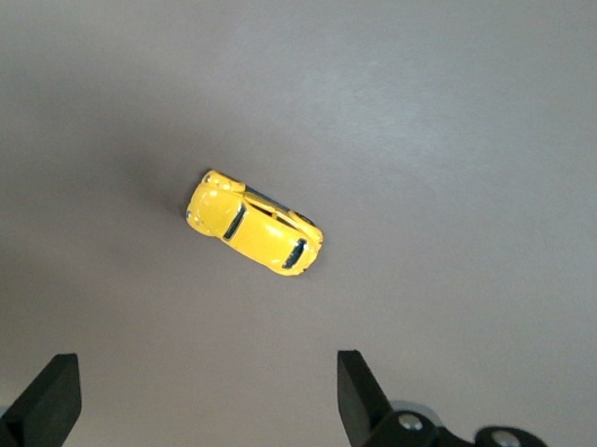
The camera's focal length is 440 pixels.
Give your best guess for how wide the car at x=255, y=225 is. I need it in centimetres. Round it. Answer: Around 4 centimetres.
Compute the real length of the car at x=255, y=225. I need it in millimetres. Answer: Around 98 millimetres.
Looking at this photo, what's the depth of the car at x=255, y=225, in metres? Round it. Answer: Around 0.29 metres.
